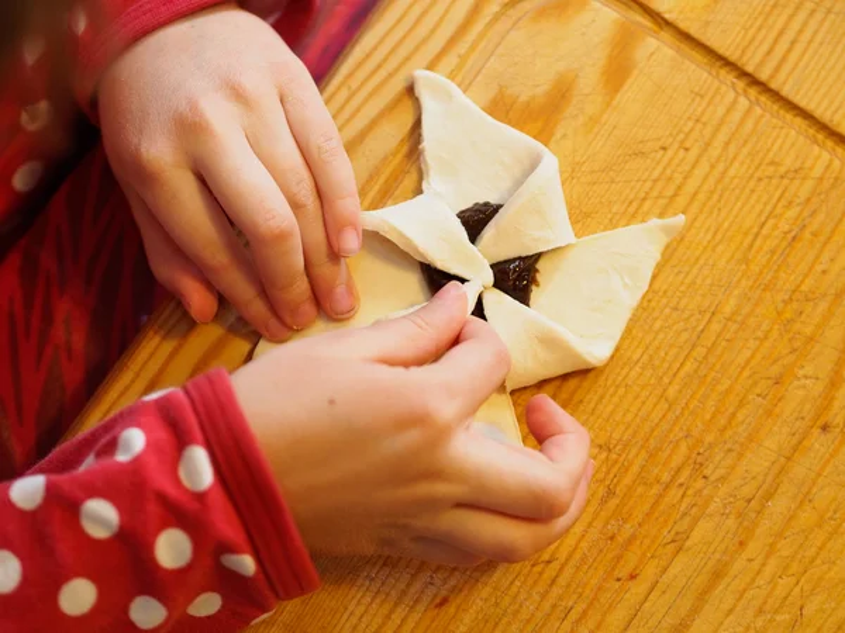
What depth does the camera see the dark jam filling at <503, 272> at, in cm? 33.2 cm.
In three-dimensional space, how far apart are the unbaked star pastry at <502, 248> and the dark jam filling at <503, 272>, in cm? 0.7 cm.
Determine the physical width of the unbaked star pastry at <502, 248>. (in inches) 4.1 in.
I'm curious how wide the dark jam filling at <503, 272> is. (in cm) 3.2 cm.
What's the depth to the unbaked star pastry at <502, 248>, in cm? 33.1 cm.
